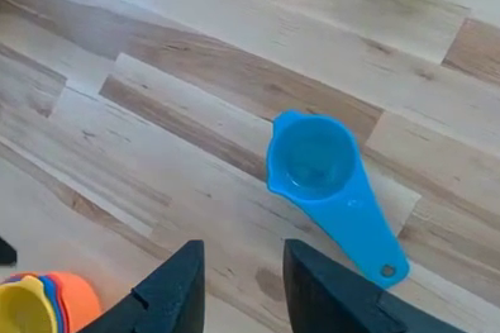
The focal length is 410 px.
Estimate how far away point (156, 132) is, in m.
0.356
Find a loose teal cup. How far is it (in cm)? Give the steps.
Position in the image: (325, 185)
Opposite edges: (272, 126), (399, 242)
Size in the image = sqrt((399 - 272)**2 + (242 - 126)**2) = 172 px
Physical size ~ 11.5 cm
Distance = focal length * physical size / size in the image = 410 * 11.5 / 172 = 27.4 cm
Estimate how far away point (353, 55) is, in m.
0.309
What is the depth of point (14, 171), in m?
0.401
